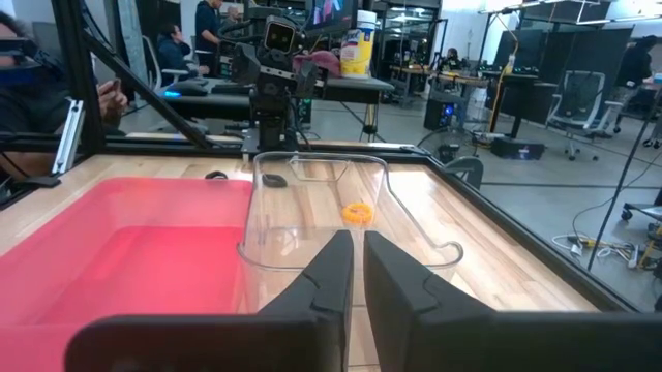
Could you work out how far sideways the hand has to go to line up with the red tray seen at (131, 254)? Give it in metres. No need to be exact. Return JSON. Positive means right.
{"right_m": -0.24}

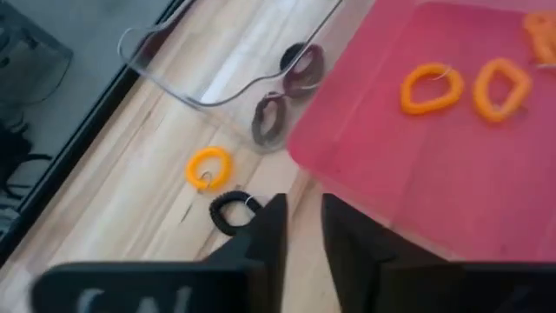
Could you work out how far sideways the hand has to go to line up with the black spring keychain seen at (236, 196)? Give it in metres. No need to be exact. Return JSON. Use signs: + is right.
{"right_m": -0.05}

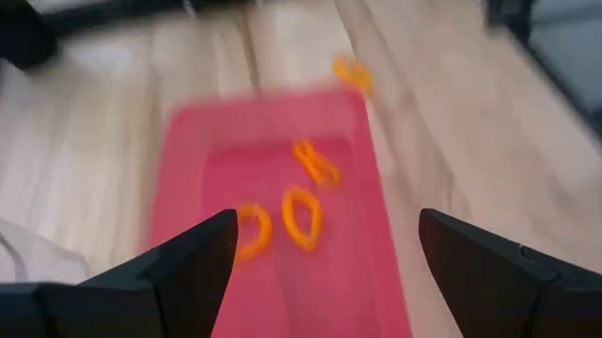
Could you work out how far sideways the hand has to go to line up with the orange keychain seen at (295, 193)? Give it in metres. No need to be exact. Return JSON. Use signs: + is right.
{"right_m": -0.02}

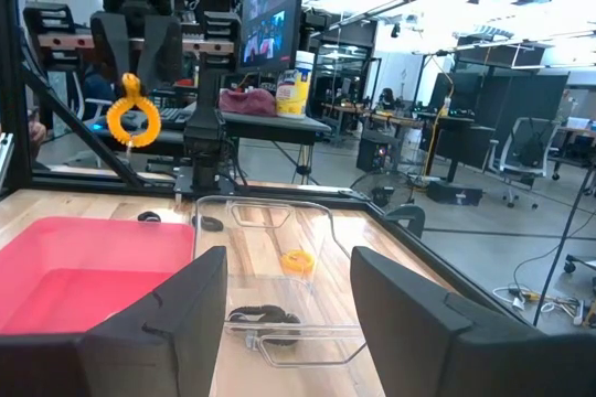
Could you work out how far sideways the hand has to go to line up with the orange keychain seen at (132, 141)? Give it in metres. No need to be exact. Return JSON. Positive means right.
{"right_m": -0.12}

